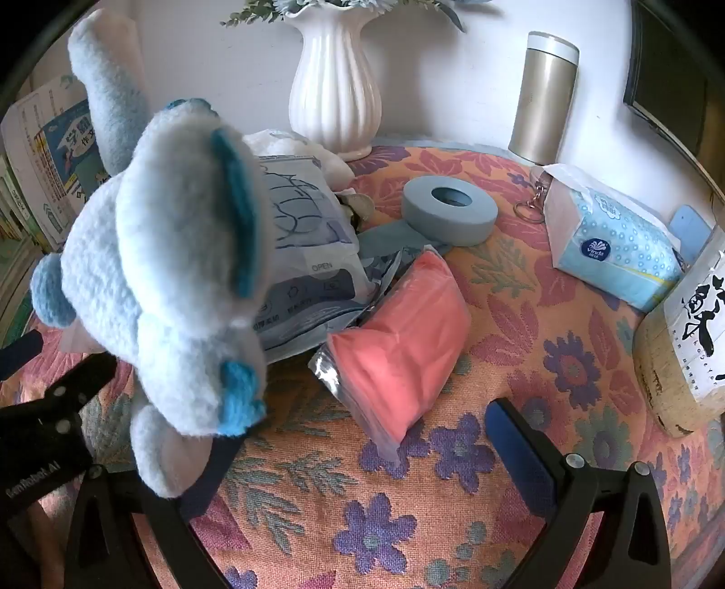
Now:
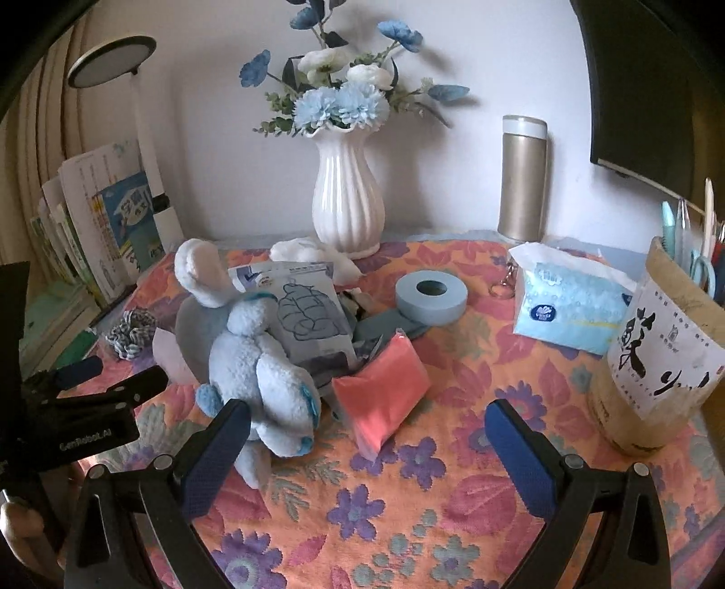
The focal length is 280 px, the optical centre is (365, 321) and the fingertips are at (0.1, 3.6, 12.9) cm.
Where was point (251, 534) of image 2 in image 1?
[229, 570]
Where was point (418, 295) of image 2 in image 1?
[435, 203]
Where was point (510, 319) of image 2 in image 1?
[546, 249]
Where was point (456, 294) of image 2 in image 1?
[485, 208]
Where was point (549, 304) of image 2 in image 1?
[605, 240]
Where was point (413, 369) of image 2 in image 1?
[455, 309]
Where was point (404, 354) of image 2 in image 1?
[442, 287]
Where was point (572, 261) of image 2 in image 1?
[617, 197]
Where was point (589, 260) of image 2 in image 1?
[630, 201]
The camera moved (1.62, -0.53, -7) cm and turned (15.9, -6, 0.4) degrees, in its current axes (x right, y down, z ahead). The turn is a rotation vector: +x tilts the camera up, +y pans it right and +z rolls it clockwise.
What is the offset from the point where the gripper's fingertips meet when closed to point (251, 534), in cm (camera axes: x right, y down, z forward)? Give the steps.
Same point in image 1: (229, 570)
Lens distortion: too large to triangulate
Estimated depth ≈ 11.2 cm
Right of the camera ≈ -6.3 cm
Down from the camera ≈ 11.8 cm
From the fingertips = (right, down, depth) − fingertips = (-6.3, 11.8, 11.2) − (0.1, 3.6, 12.9) = (-6.4, 8.2, -1.7) cm
Would closing now pinch that exact spot? no
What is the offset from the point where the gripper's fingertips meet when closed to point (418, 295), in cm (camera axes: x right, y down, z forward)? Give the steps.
Same point in image 1: (435, 203)
Lens distortion: too large to triangulate
Estimated depth ≈ 24.3 cm
Right of the camera = (x − centre x) × depth ÷ focal length = (418 − 365) × 24.3 ÷ 280 = 4.6 cm
Down from the camera = (y − centre y) × depth ÷ focal length = (295 − 321) × 24.3 ÷ 280 = -2.3 cm
From the fingertips = (right, down, depth) − fingertips = (4.6, -2.3, 24.3) − (0.1, 3.6, 12.9) = (4.5, -5.9, 11.4) cm
Would closing now pinch that exact spot? no
